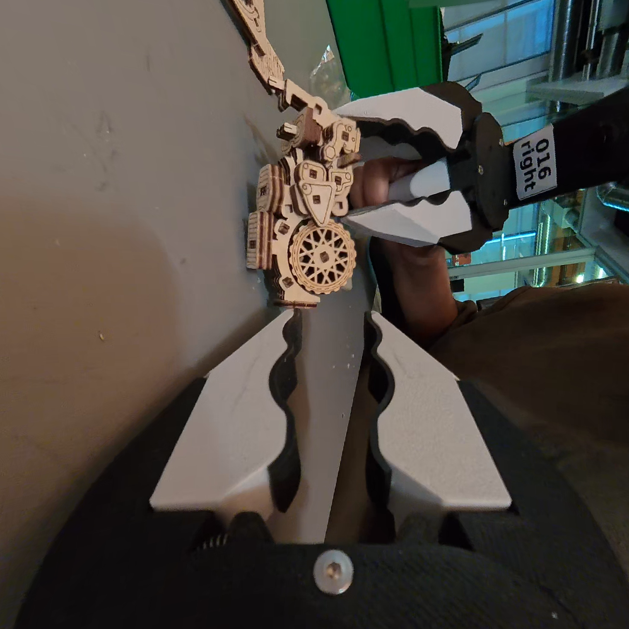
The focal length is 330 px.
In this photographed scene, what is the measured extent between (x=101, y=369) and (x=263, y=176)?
0.099 meters

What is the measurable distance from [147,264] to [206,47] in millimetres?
102

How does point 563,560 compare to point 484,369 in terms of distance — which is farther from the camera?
point 484,369

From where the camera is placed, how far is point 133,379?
3.65 inches

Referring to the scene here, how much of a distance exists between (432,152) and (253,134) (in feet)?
0.344

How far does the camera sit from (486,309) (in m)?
0.399

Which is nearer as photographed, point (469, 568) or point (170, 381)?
point (469, 568)

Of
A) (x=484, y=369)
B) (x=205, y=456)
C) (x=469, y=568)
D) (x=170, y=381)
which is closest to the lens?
(x=469, y=568)

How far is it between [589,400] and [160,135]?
11.87 inches

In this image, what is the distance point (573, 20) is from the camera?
4.258 metres

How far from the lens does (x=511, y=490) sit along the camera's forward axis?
0.060 metres

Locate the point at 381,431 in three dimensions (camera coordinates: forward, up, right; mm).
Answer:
(75, -28, 16)

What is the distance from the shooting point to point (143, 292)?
0.101 m

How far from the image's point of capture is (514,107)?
16.614 ft

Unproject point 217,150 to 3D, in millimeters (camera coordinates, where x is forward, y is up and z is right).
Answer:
(146, 65, -39)

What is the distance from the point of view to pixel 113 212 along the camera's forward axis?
0.316ft

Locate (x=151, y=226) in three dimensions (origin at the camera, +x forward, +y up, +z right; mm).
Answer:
(108, 25, -49)

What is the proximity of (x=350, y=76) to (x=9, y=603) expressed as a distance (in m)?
0.470

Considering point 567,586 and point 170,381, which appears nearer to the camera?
point 567,586

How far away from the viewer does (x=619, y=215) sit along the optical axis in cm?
341.2

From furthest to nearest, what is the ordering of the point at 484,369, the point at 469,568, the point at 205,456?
the point at 484,369 → the point at 205,456 → the point at 469,568

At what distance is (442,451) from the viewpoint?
0.226 feet

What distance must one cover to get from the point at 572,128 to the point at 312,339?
20.4 centimetres
